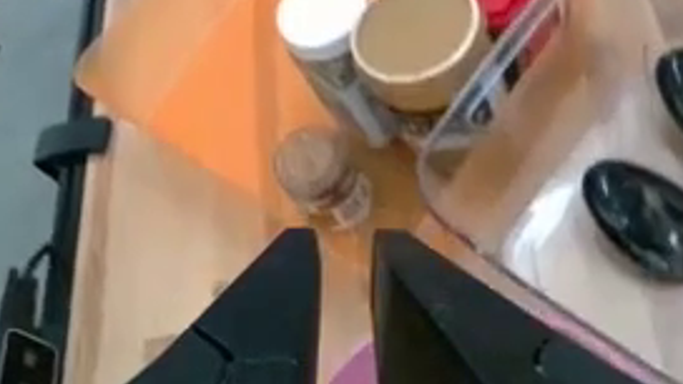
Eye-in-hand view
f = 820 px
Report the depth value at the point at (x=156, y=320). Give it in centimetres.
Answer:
47 centimetres
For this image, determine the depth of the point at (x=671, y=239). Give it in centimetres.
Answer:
38 centimetres
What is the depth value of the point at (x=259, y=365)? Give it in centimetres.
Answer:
7 centimetres
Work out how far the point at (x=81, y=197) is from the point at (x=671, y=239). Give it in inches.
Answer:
14 inches
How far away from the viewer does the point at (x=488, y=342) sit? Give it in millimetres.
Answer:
75 millimetres
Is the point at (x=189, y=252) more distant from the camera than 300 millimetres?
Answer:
yes
